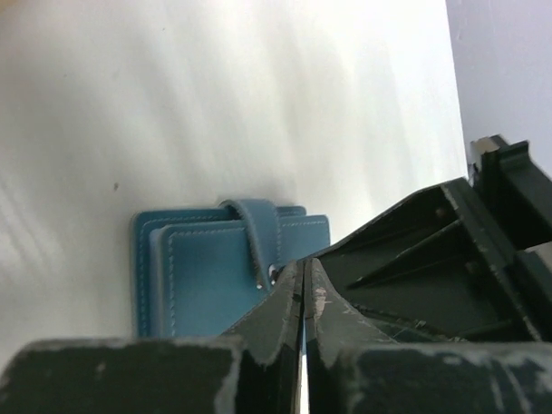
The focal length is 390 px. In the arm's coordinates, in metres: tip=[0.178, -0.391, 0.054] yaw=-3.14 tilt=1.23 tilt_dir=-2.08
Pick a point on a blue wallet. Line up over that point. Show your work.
Blue wallet: at (210, 253)
Going straight down, the gripper lands at: (304, 268)
Gap right in the image ≈ -0.022 m
Gap up in the image ≈ 0.006 m
Image right, in the arm's axes = (cos(yaw), sin(yaw)) = (cos(-3.14), sin(-3.14)) = (-1.000, -0.002)
Image up, in the arm's axes = (-sin(yaw), cos(yaw)) = (0.002, -1.000)
Move = gap right * image right + gap up * image up = -0.022 * (-1.000, -0.002) + 0.006 * (0.002, -1.000) = (0.022, -0.006) m
Goal = tip + move = (0.178, -0.391) + (0.022, -0.006) = (0.200, -0.397) m
Length of the move = sqrt(0.022^2 + (-0.006)^2) = 0.023 m
Lined up to begin with (within 0.02 m)? 0.023 >= 0.02, so no
